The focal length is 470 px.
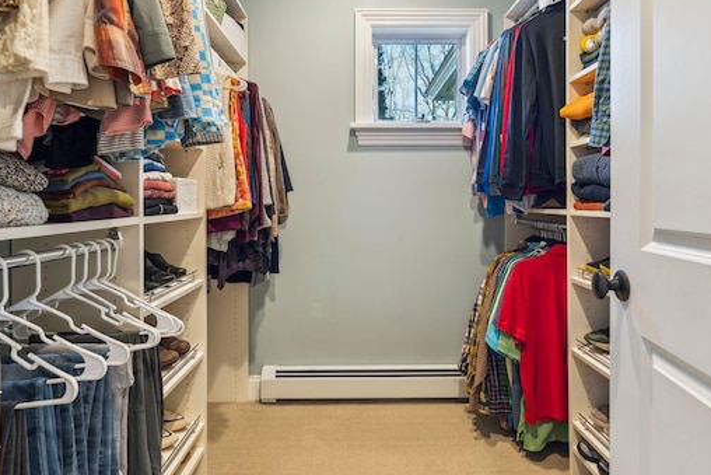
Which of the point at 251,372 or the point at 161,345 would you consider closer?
the point at 161,345

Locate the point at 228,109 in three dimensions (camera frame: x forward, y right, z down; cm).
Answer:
(182, -50, -51)

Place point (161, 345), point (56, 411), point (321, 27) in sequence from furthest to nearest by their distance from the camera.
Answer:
point (321, 27)
point (161, 345)
point (56, 411)

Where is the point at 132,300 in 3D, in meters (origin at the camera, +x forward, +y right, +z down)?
(1.23, -0.59, 0.16)

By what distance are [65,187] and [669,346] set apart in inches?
48.8

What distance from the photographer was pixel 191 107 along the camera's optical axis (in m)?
1.12

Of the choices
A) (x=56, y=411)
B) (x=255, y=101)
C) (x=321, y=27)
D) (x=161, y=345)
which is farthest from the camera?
(x=321, y=27)

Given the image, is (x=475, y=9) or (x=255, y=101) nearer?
(x=255, y=101)

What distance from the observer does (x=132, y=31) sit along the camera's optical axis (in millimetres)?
830

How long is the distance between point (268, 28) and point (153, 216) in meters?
1.52

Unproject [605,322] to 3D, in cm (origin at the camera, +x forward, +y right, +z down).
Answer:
(186, 98, 33)

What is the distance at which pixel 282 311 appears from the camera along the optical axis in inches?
101

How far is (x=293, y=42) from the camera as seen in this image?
8.14ft

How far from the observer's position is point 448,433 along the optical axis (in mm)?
2178

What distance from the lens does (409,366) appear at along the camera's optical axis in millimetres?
2562

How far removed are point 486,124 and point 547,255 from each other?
67cm

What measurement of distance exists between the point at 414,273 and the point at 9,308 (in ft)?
6.32

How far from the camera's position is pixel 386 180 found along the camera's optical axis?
2.54 metres

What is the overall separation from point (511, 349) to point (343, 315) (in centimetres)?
95

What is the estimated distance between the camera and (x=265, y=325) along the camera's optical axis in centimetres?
257

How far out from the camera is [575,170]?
1728 mm

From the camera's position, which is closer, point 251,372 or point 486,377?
point 486,377

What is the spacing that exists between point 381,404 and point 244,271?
0.99m
